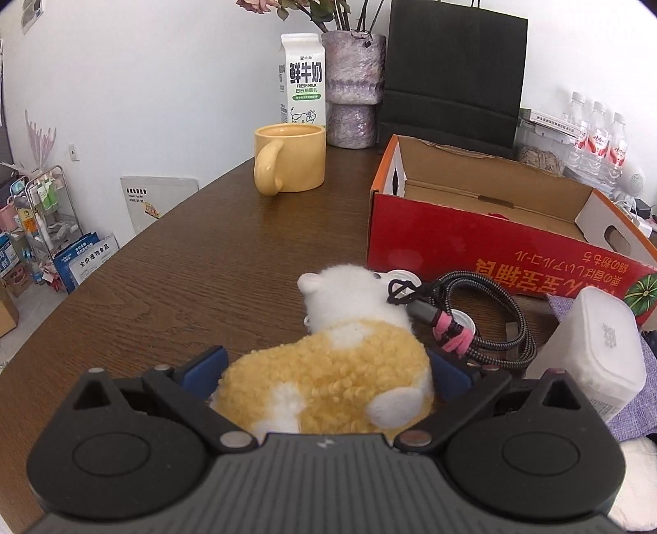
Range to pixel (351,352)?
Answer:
0.118 m
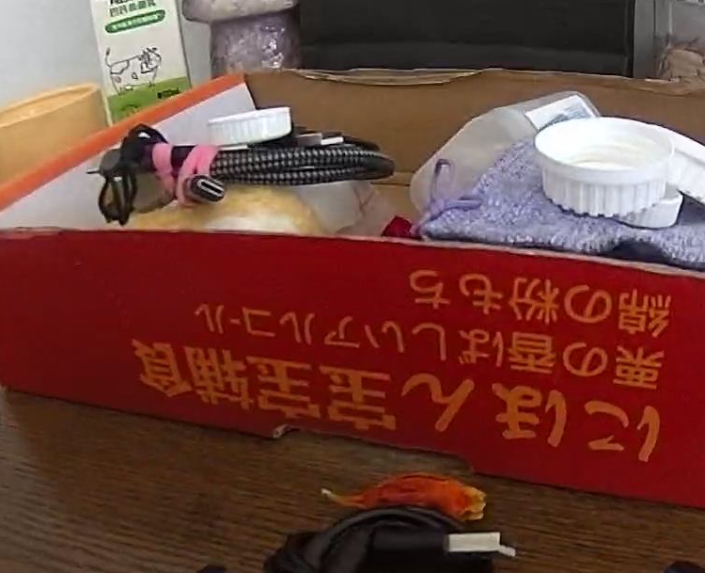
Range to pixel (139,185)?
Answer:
0.236 m
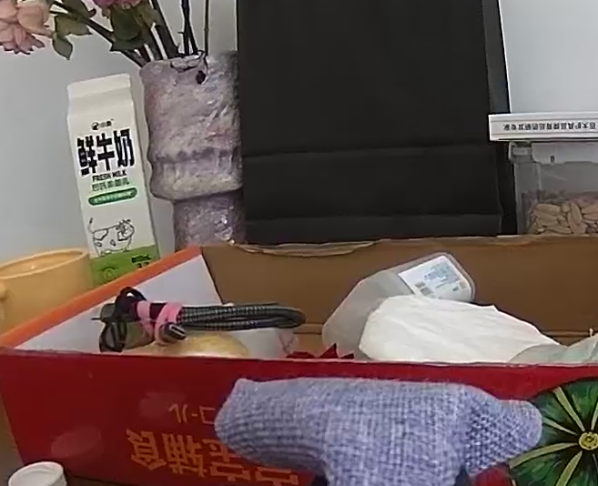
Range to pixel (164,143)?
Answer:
0.695 m
